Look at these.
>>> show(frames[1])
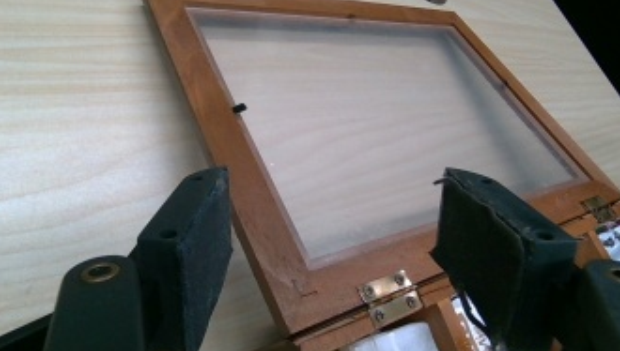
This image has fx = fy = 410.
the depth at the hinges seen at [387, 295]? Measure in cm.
15.1
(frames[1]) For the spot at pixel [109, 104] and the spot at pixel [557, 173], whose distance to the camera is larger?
spot at pixel [557, 173]
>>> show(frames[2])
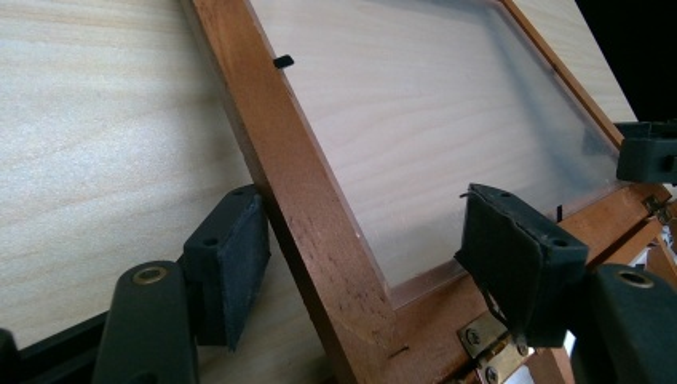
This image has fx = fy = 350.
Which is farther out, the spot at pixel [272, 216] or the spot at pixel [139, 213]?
spot at pixel [139, 213]
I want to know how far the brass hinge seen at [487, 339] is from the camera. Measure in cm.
9.0
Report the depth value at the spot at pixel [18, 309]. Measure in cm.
8.1
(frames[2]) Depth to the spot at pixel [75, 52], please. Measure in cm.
10.7
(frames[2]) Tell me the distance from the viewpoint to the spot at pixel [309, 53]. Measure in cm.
16.0
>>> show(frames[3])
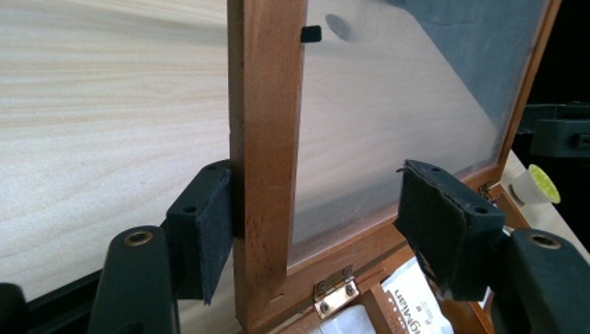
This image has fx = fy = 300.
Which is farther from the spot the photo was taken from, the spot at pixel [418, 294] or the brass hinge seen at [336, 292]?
spot at pixel [418, 294]
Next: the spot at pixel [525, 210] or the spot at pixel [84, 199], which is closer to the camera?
spot at pixel [84, 199]
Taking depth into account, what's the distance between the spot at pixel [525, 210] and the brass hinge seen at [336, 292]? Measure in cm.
38.6
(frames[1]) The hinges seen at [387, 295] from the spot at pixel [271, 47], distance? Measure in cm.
16.9
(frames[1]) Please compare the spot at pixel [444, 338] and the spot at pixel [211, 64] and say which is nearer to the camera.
spot at pixel [444, 338]
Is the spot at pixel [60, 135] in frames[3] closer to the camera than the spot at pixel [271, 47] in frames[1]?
yes
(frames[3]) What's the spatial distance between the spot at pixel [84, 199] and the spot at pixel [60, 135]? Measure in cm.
3.7
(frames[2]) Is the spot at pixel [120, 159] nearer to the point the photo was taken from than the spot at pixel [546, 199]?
yes
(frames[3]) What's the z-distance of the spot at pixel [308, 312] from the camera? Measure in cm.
12.0
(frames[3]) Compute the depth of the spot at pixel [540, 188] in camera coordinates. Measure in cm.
35.8
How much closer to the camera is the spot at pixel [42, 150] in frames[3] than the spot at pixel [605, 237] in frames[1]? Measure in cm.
9.7
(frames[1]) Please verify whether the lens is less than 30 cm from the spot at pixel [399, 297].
yes
